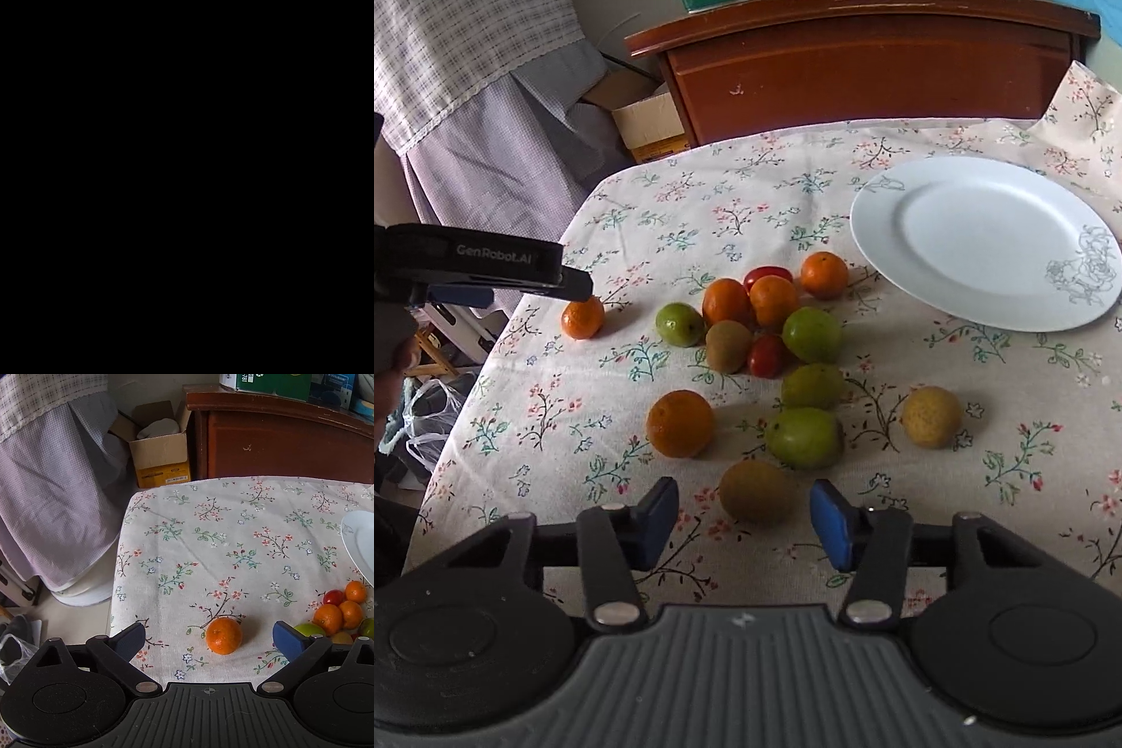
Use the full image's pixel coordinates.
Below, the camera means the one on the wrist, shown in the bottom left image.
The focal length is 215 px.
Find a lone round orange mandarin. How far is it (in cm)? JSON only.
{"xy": [224, 636], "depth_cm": 17.8}
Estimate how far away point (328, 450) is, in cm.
31.5
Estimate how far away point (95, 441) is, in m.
0.310
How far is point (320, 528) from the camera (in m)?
0.300
